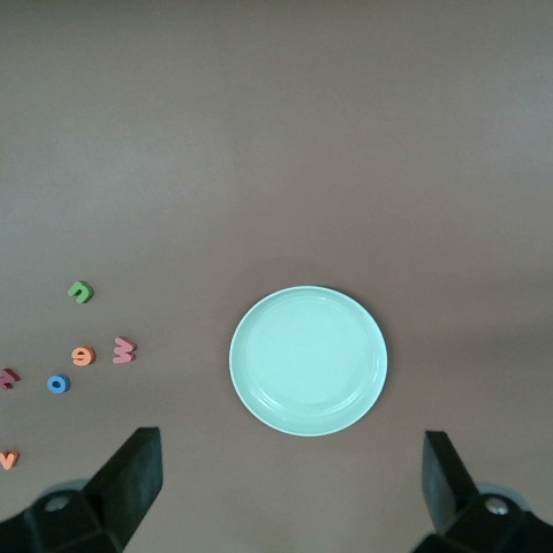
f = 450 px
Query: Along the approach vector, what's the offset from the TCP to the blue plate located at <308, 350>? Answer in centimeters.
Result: 40.4 centimeters
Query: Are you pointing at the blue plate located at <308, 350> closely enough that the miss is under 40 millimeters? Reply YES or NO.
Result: NO
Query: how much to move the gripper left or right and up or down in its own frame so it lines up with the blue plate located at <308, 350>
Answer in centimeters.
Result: 0.8 centimeters to the left, 8.1 centimeters down
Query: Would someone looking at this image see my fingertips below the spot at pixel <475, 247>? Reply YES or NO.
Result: YES
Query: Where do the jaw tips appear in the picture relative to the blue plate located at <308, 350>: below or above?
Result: below
